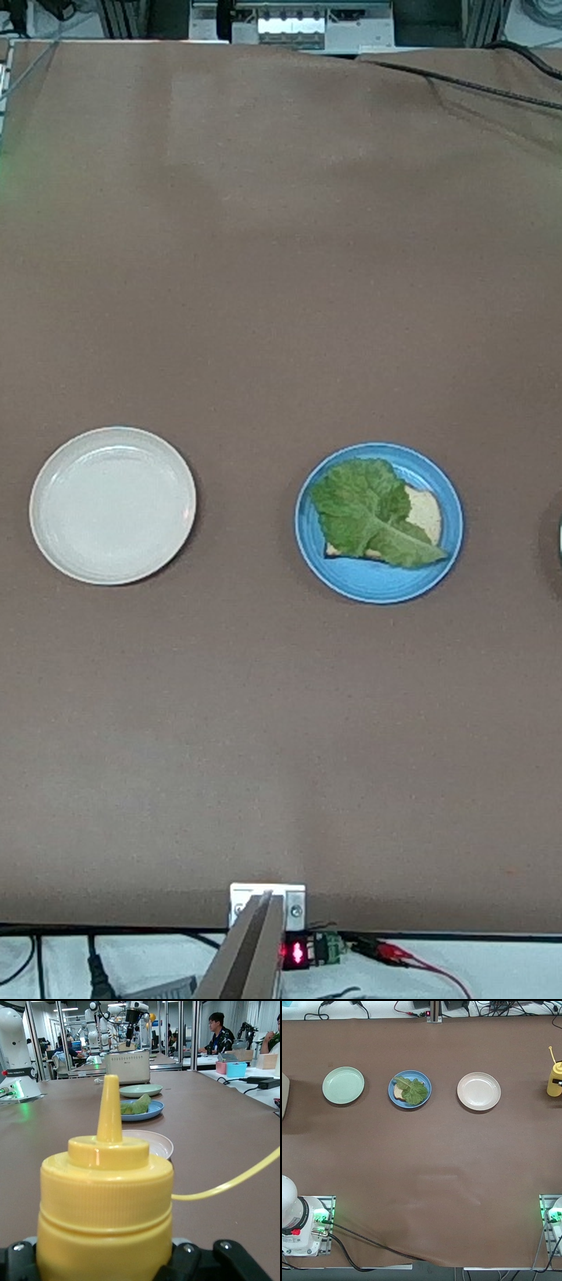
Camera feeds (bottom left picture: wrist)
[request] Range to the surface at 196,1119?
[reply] About 66.1 cm.
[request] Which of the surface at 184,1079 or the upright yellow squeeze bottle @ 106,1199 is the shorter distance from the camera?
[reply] The upright yellow squeeze bottle @ 106,1199.
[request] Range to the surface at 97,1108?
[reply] About 84.2 cm.
